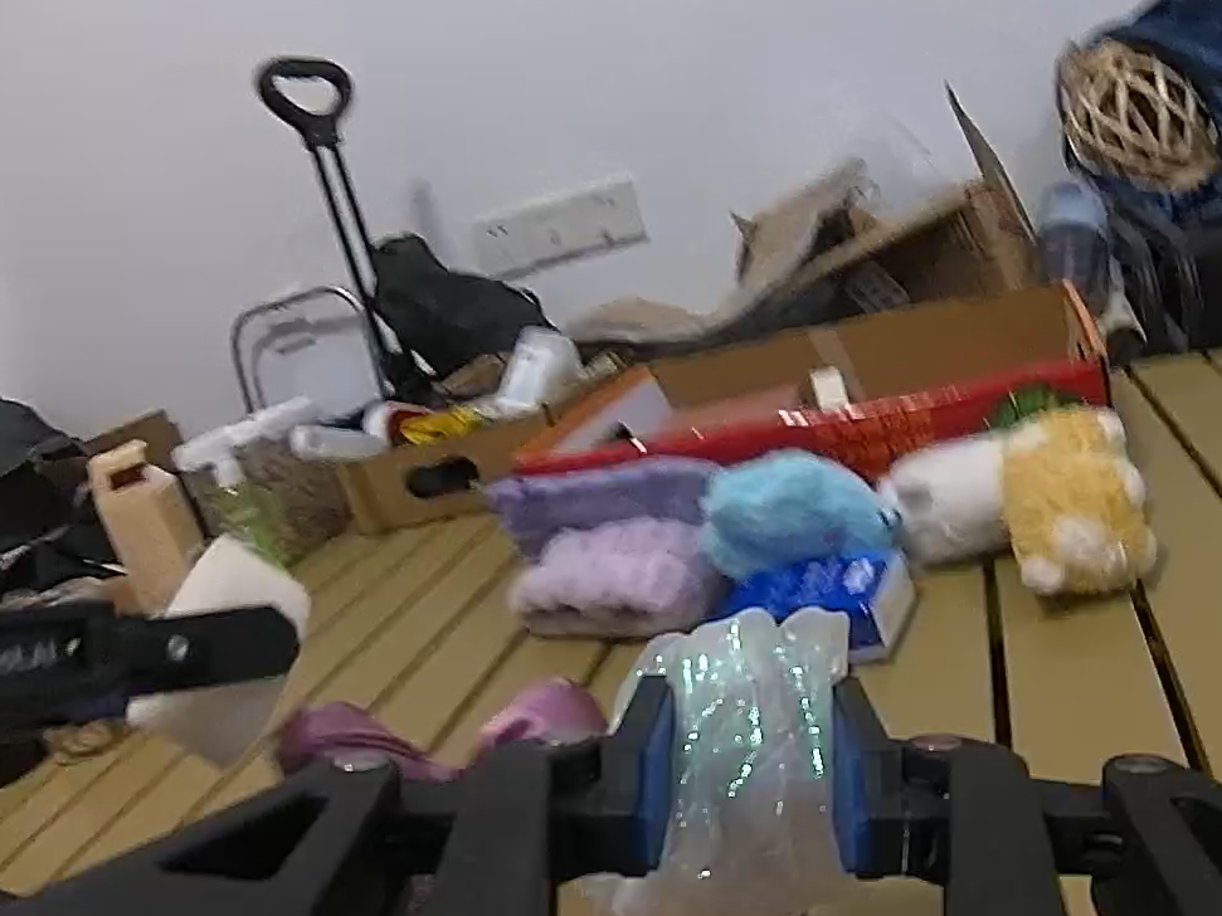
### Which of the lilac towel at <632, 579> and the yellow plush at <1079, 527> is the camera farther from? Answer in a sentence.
Given the lilac towel at <632, 579> and the yellow plush at <1079, 527>, the farther one from the lens is the lilac towel.

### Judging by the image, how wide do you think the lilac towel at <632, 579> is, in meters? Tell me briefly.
The lilac towel at <632, 579> measures 0.055 meters across.

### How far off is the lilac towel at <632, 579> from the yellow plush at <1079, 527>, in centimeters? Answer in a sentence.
The vector from the yellow plush at <1079, 527> to the lilac towel at <632, 579> has a length of 19.3 centimeters.

